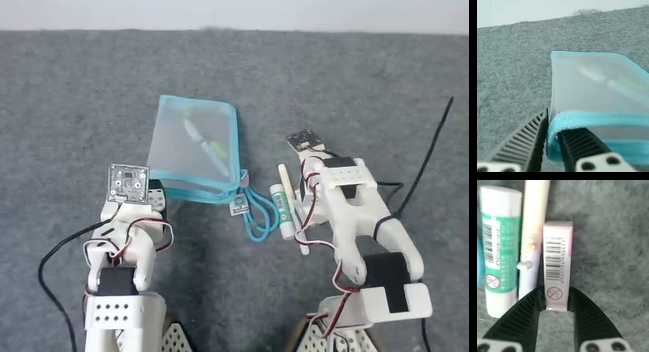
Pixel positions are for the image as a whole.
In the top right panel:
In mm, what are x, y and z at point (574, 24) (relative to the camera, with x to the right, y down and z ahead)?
(27, -149, 395)

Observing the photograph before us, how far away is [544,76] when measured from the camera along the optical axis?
287 mm

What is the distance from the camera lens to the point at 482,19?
16.49 inches

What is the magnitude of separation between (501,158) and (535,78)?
0.21m

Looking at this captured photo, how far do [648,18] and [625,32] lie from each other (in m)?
0.08

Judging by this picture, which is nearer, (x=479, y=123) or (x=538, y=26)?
(x=479, y=123)

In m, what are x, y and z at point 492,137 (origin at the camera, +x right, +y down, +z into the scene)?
(-0.093, 0.068, 0.218)

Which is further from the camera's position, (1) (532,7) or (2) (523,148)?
(1) (532,7)

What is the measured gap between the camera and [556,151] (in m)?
0.12

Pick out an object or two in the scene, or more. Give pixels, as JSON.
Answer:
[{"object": "pouch", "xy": [606, 93]}]

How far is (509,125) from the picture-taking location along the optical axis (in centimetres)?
22.8

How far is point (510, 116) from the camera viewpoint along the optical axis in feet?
0.78

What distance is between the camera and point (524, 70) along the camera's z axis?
302mm

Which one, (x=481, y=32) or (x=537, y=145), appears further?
(x=481, y=32)

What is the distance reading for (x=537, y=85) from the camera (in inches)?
10.81

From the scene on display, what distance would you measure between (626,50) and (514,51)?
229 millimetres

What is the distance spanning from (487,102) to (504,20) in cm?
25.9

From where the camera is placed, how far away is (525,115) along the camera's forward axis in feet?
0.78
